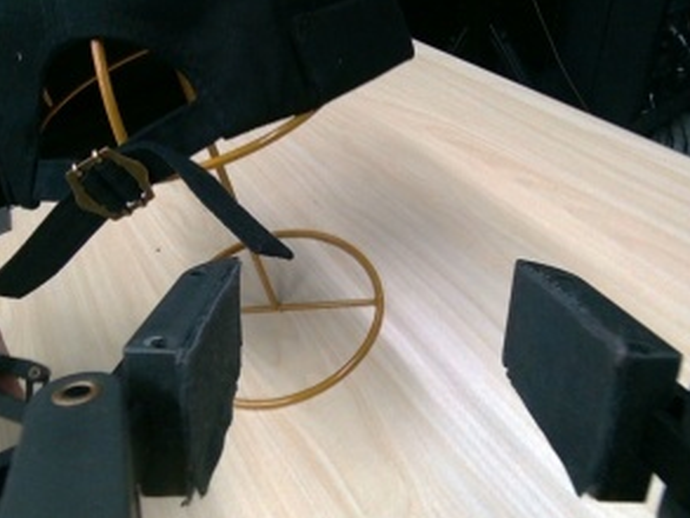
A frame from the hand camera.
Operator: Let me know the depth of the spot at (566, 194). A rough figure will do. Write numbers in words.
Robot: forty-one centimetres
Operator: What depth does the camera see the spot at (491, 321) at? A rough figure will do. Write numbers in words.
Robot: thirty-four centimetres
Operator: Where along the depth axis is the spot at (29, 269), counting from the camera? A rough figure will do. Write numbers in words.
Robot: twenty centimetres
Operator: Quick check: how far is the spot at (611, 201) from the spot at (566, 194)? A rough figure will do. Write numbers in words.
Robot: three centimetres
